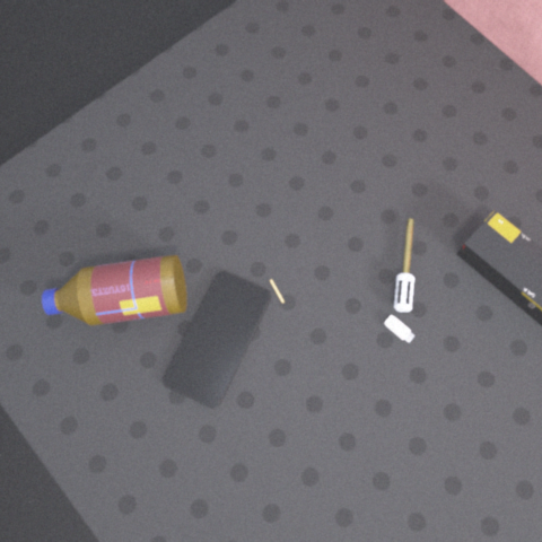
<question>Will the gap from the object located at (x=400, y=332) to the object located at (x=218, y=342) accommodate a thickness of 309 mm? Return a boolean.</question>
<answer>false</answer>
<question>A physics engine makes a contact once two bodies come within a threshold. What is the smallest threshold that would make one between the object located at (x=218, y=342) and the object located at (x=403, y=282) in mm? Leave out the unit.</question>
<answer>152</answer>
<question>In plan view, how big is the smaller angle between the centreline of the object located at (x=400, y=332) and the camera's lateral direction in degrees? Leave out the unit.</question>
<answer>43</answer>
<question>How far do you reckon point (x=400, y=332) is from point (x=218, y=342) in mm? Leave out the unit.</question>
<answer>221</answer>
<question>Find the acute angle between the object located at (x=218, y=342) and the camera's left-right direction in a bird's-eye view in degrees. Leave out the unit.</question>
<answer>65</answer>
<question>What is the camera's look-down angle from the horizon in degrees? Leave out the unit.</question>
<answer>72</answer>
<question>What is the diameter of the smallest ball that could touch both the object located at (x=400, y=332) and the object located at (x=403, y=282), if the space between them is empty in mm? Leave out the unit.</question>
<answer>9</answer>
